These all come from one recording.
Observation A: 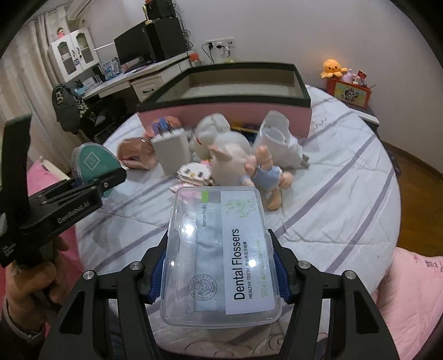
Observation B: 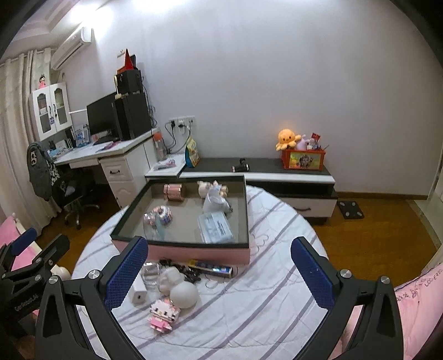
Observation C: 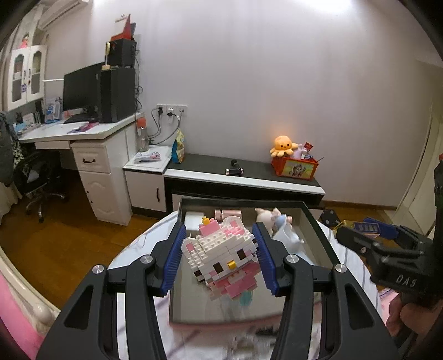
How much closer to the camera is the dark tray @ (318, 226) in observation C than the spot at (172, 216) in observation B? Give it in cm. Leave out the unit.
11.7
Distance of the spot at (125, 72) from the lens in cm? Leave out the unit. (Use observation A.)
127.3
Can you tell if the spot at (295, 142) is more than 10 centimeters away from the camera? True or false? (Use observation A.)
True.
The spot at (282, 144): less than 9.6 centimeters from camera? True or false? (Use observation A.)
False.
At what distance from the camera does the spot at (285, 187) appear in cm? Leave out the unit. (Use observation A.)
15.4
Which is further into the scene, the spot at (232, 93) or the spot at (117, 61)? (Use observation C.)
spot at (232, 93)
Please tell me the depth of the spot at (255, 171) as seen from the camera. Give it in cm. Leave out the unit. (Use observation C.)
125.0
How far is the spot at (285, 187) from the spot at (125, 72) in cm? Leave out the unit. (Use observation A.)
195.3
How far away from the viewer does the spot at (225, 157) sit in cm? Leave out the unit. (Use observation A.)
13.6
